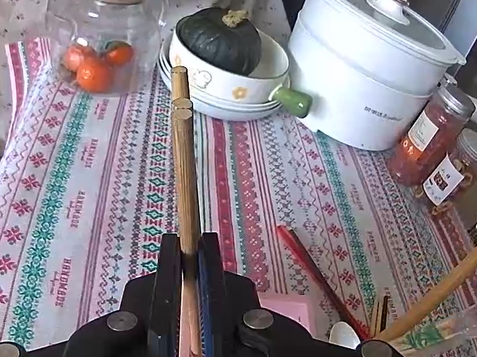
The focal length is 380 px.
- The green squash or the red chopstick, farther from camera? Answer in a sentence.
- Out of the green squash and the red chopstick, the one further from the camera is the green squash.
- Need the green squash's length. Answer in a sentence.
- From one end to the other, the green squash is roughly 10.5 cm.
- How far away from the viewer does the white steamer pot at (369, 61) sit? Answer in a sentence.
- The image puts the white steamer pot at (369, 61) at a depth of 40.8 cm.
